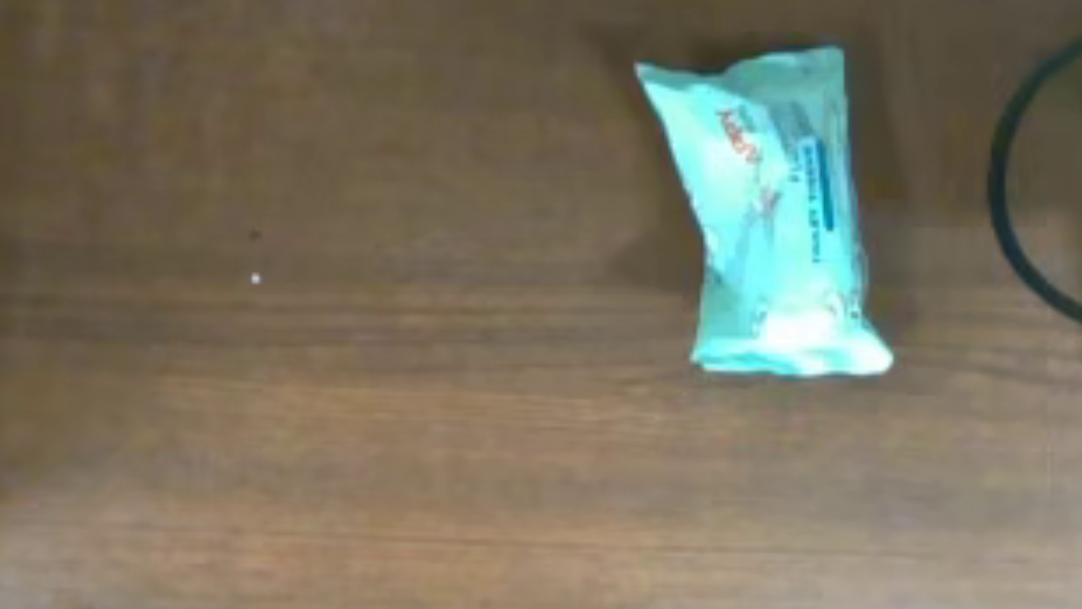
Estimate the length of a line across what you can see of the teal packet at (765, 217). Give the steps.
Actual size ≈ 11.3 cm
Edge pixels: (740, 66), (792, 377)
Size in the image = sqrt((792 - 740)^2 + (377 - 66)^2) = 315 px
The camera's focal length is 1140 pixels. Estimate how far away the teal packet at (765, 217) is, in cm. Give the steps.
Depth = focal length * actual size / size in the image = 1140 * 11.3 / 315 = 40.9 cm
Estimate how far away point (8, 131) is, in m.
0.41
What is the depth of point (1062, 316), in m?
0.46
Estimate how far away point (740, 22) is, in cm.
44.3
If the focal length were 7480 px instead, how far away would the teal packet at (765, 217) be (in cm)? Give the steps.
Depth = focal length * actual size / size in the image = 7480 * 11.3 / 315 = 268.3 cm
